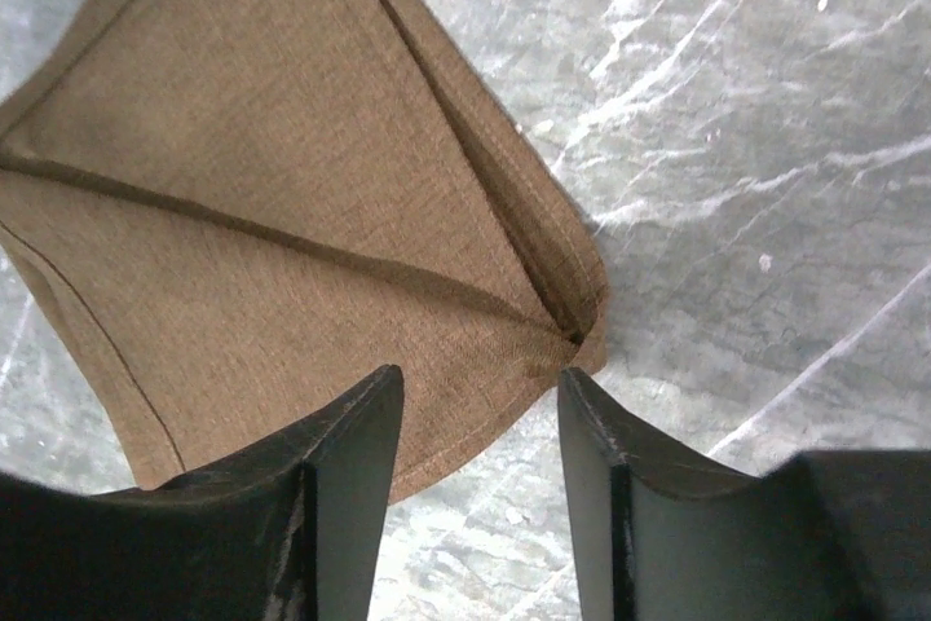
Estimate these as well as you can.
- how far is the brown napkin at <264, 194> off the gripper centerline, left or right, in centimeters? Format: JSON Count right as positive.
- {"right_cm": -9.4}
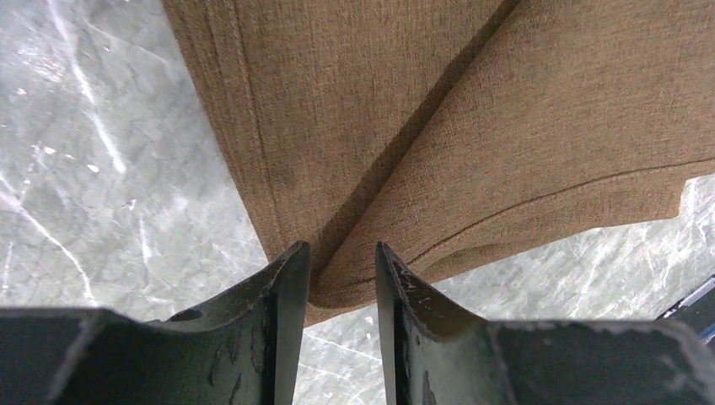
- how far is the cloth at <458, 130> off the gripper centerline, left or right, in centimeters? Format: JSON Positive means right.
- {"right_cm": 5.0}
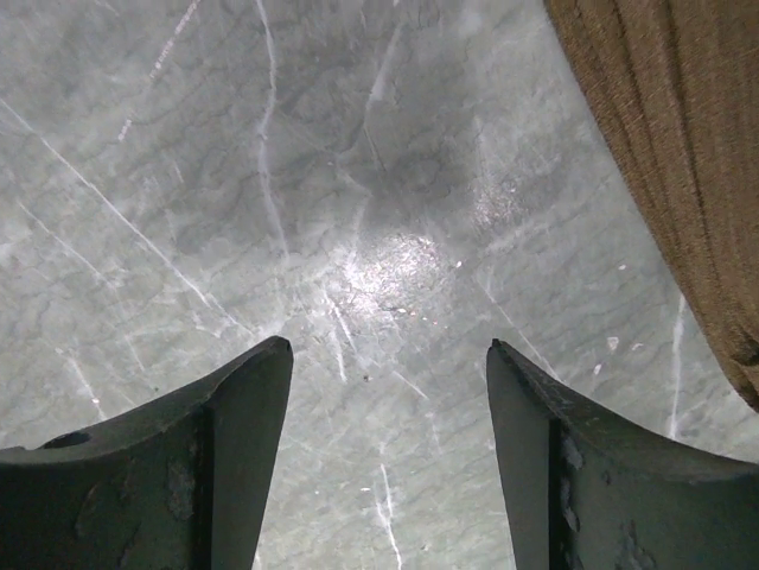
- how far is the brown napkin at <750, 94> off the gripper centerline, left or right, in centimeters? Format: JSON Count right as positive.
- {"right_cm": 10.9}
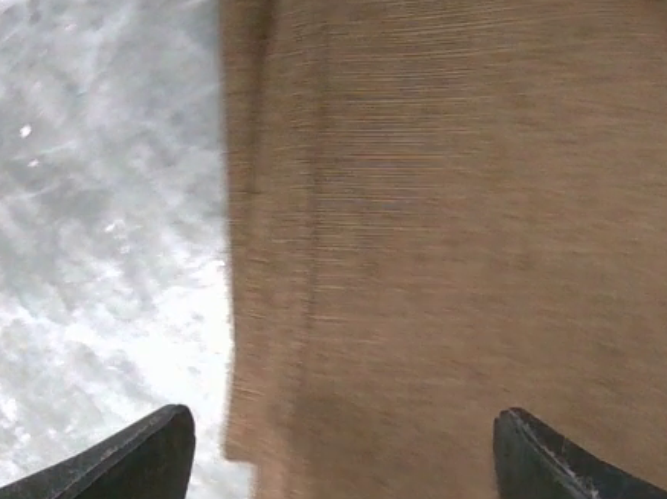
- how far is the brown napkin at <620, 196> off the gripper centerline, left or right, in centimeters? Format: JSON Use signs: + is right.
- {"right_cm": 6.8}
